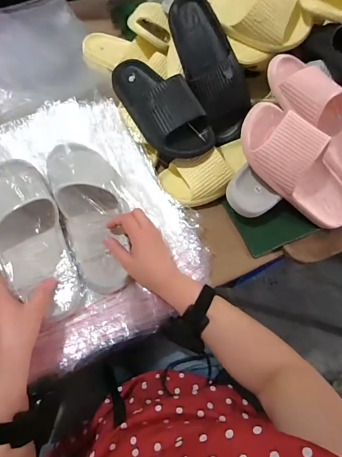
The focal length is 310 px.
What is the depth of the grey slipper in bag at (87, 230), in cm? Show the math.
Edge pixels: (71, 143), (118, 291)
True size across the line of sight: about 25.0 cm
Size in the image = sqrt((118 - 71)^2 + (291 - 143)^2) = 155 px
Depth = focal length * true size / size in the image = 310 * 25.0 / 155 = 50.0 cm
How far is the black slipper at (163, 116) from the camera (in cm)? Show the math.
Edge pixels: (131, 59), (196, 157)
True size across the line of sight: about 22.7 cm
Size in the image = sqrt((196 - 131)^2 + (157 - 59)^2) = 118 px
Depth = focal length * true size / size in the image = 310 * 22.7 / 118 = 59.6 cm
